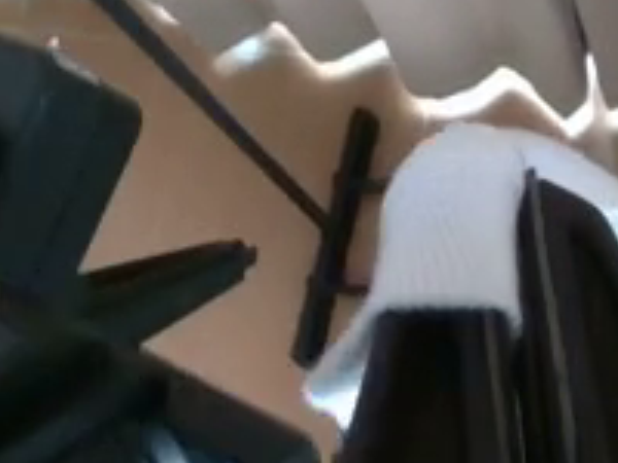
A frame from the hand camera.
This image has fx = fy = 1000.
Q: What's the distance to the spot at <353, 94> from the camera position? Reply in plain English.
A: Maybe 1.59 m.
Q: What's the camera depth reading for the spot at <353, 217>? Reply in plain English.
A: 1.50 m or so.
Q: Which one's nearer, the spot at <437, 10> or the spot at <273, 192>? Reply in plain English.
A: Pretty sure it's the spot at <437, 10>.
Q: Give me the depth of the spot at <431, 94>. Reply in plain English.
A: That's 1.49 m.
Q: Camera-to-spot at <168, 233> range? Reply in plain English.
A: I'd say 1.63 m.
